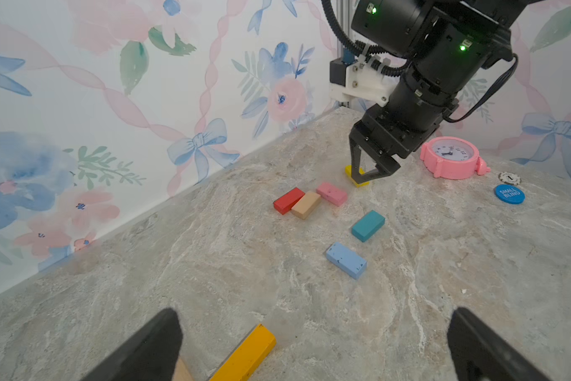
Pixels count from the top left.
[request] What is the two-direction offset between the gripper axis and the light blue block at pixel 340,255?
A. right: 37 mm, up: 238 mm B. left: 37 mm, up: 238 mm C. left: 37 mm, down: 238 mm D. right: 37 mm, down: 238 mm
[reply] D
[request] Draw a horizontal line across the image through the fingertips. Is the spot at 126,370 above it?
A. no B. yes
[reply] A
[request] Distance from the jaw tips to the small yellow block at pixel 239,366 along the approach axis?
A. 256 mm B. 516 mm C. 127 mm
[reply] C
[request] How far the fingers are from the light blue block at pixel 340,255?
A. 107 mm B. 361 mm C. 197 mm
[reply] B
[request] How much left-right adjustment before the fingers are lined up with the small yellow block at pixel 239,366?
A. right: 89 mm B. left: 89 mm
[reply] B
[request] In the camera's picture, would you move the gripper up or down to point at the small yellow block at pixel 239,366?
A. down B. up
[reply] A
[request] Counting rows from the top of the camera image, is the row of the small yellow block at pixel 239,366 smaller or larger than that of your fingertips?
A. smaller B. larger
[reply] B
